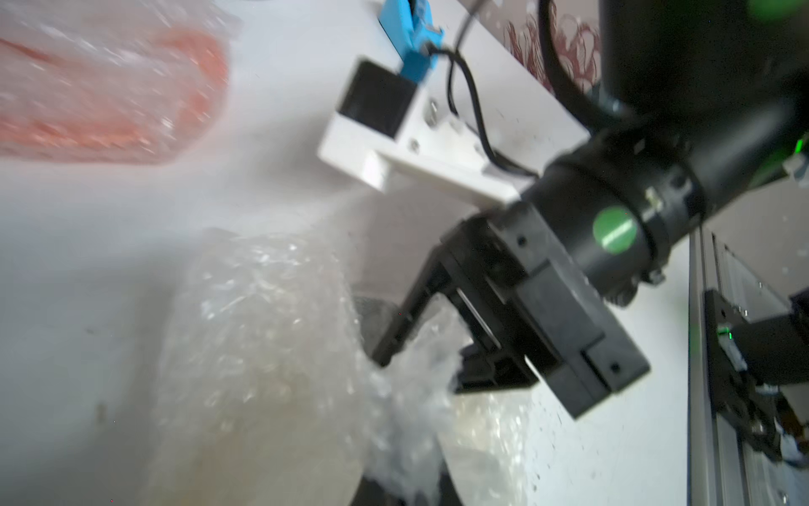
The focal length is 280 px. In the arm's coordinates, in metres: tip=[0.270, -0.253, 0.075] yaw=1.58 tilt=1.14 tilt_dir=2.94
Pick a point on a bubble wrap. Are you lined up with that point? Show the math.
Bubble wrap: pixel (113, 81)
Where the gripper would land if it went straight down: (356, 426)
Error right in the image ≈ -0.136 m
Error up in the image ≈ 0.117 m
Image right, in the arm's axes = (cos(yaw), sin(yaw)) = (cos(1.58), sin(1.58)) = (-0.009, 1.000)
Image up, in the arm's axes = (-sin(yaw), cos(yaw)) = (-1.000, -0.009)
Move = error right × image right + error up × image up = -0.136 × (-0.009, 1.000) + 0.117 × (-1.000, -0.009) = (-0.116, -0.137) m
Target = tip + move = (0.270, -0.253) + (-0.116, -0.137) = (0.154, -0.390) m
Distance to move = √((-0.116)² + (-0.137)²) = 0.180 m
Lined up (within 0.02 m)? 0.180 ≥ 0.02, so no
